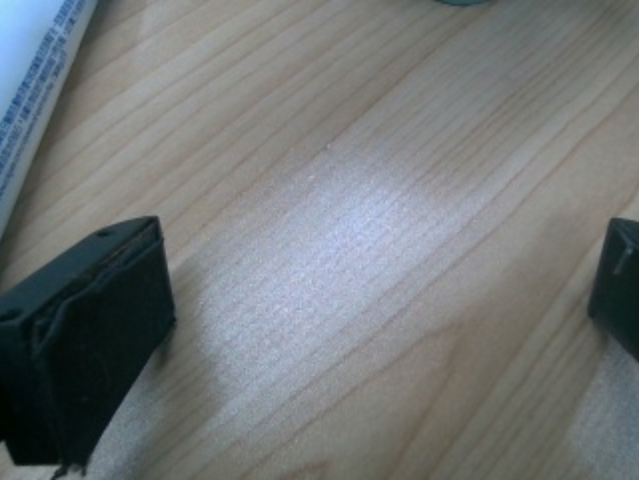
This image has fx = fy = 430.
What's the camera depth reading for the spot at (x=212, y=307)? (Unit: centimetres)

9.8 centimeters

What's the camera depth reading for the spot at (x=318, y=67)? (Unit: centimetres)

12.4 centimeters

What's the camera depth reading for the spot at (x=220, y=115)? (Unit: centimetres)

11.9 centimeters

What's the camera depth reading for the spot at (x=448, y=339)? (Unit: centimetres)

9.3 centimeters

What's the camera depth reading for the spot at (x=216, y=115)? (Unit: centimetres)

11.9 centimeters

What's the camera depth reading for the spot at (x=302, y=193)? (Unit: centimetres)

10.8 centimeters

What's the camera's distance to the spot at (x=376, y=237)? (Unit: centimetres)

10.3 centimeters

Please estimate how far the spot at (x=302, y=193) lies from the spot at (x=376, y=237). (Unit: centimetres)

2.2 centimeters

